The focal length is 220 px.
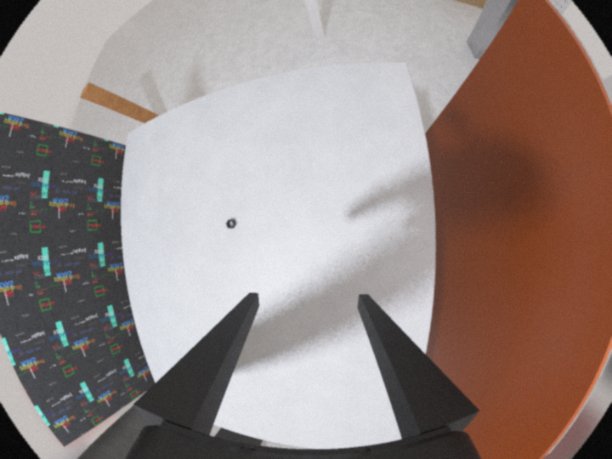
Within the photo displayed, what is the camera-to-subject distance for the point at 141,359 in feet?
1.76

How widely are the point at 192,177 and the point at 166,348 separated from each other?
1.469 ft

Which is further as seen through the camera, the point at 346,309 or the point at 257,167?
the point at 257,167

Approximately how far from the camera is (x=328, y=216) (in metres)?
0.34

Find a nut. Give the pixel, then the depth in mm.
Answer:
(233, 223), 369 mm

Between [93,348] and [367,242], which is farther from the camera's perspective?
[93,348]

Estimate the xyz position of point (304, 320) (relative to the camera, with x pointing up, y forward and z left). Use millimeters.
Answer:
(-157, 356, 2)

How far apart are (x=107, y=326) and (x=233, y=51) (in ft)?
6.34

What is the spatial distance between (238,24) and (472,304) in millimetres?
2418

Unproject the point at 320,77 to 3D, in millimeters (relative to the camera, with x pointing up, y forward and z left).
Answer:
(282, 338, -28)

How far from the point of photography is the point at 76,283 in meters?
0.36

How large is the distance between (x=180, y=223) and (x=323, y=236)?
297 millimetres

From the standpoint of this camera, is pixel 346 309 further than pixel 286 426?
No

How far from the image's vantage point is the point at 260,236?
368 millimetres

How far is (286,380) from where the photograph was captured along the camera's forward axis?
1.208 ft

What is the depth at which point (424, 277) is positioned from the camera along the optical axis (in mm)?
313

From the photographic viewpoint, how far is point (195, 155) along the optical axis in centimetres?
39.4

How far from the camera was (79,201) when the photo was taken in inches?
15.08
